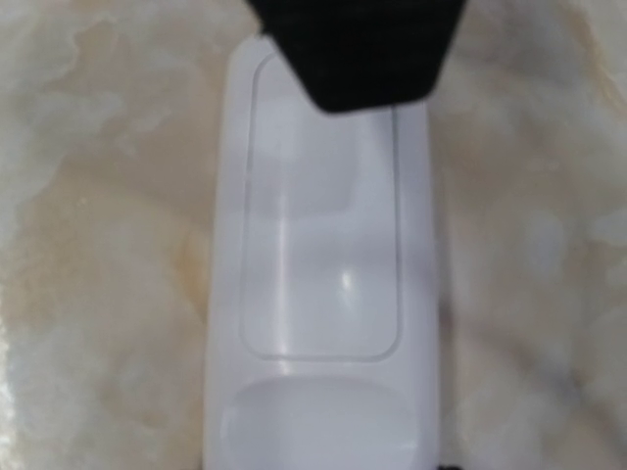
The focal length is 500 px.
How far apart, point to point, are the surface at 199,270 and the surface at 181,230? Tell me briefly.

1.0 cm

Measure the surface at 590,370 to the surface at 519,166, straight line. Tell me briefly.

Somewhere around 5.4 cm.

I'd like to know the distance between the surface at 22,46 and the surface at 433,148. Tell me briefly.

roughly 10.9 cm

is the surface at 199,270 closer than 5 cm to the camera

no

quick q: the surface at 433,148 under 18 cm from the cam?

yes

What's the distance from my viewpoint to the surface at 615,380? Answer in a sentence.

I'd estimate 11.2 cm.

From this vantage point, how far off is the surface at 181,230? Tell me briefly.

Roughly 10.9 cm from the viewpoint.

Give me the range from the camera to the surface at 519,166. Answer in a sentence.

It's roughly 12.2 cm from the lens.

